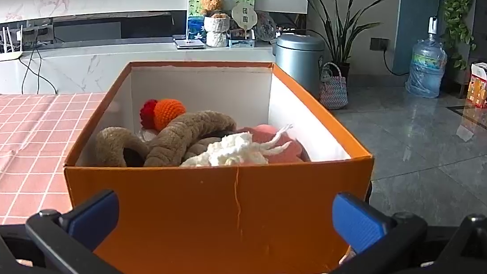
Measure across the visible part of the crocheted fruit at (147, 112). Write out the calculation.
Physical size ≈ 3.3 cm
Opposite edges: (146, 128), (149, 100)
Apparent size = √((149 − 146)² + (128 − 100)²) = 28 px
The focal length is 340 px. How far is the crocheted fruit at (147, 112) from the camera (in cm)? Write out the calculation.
Depth = focal length × physical size / apparent size = 340 × 3.3 / 28 = 40.1 cm
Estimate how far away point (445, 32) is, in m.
2.02
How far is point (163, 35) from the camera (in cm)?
182.0
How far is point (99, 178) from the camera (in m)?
0.18
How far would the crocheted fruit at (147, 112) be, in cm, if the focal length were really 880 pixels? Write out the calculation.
Depth = focal length × physical size / apparent size = 880 × 3.3 / 28 = 103.7 cm
